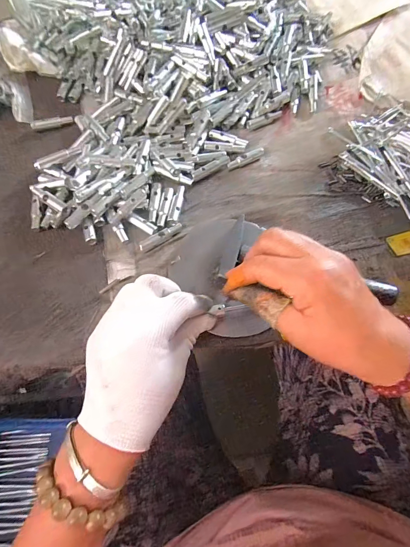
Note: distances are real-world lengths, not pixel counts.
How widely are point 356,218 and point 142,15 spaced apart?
39.3 centimetres

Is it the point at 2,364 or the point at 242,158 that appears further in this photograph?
the point at 242,158

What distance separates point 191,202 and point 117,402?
22.8 cm

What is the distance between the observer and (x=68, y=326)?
0.31 metres

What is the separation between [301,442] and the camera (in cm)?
42.6

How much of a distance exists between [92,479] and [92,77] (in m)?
0.47

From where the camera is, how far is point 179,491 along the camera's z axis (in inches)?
15.02

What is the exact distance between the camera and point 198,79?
1.350 feet

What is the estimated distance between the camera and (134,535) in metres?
0.36

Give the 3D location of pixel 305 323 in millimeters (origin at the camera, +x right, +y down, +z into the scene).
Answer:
(74, 37, 232)

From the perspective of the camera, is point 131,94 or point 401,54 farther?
point 401,54

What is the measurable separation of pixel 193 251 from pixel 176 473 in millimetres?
274

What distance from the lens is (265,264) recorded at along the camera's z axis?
0.24 metres

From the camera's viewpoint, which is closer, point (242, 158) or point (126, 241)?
point (126, 241)

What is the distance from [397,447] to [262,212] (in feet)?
1.09

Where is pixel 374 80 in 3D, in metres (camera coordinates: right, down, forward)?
(0.242, -0.276, 0.453)

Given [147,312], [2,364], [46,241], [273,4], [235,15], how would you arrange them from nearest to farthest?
[147,312] → [2,364] → [46,241] → [235,15] → [273,4]

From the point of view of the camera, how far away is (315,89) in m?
0.43

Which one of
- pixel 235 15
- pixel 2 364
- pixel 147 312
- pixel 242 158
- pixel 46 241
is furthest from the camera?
pixel 235 15

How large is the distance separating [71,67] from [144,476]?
53.8 cm

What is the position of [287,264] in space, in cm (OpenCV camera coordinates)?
(6.1, -0.7, 23.2)

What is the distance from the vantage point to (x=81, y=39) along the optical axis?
0.44 m

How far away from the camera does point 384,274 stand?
13.09 inches
